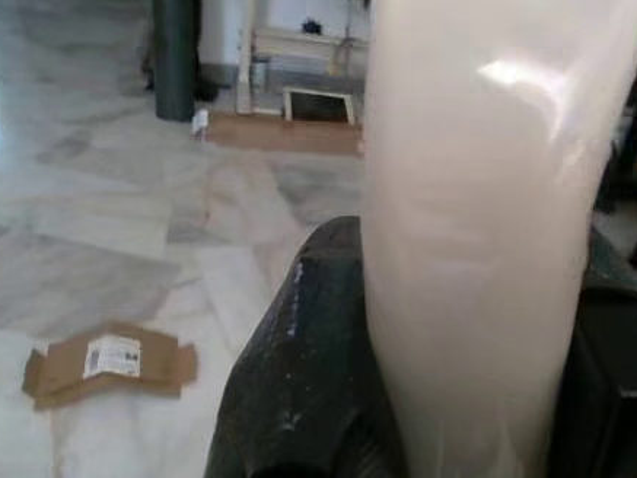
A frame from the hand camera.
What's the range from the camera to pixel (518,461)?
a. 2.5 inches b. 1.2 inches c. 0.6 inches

a. 2.5 inches

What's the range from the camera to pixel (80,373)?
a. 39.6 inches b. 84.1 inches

a. 39.6 inches

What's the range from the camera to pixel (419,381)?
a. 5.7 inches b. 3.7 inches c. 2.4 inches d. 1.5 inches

c. 2.4 inches

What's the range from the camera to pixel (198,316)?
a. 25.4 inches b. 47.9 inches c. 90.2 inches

b. 47.9 inches

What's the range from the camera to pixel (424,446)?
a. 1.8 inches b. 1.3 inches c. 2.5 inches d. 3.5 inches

c. 2.5 inches

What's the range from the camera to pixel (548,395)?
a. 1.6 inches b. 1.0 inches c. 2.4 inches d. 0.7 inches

c. 2.4 inches

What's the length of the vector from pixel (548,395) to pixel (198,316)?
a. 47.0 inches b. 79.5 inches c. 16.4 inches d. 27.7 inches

a. 47.0 inches

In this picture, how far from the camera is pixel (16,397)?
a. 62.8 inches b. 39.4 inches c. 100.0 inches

b. 39.4 inches

